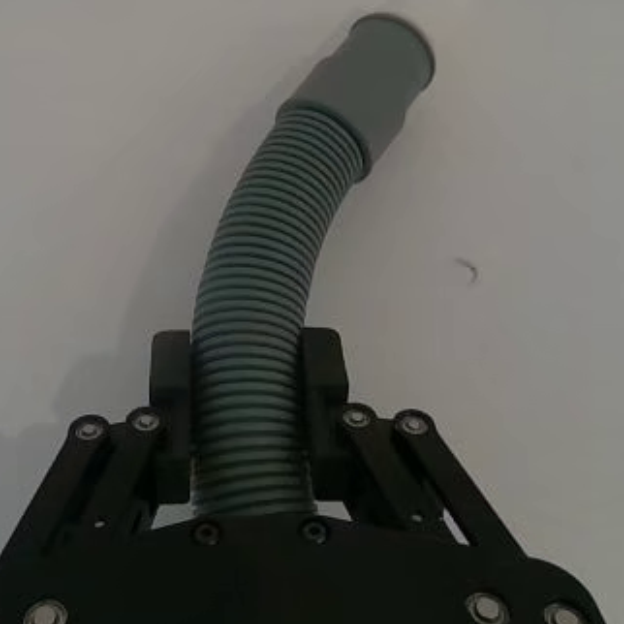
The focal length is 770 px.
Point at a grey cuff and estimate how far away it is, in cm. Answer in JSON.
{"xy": [373, 80], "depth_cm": 18.5}
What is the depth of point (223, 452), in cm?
14.5
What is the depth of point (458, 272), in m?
0.196
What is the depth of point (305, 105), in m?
0.181
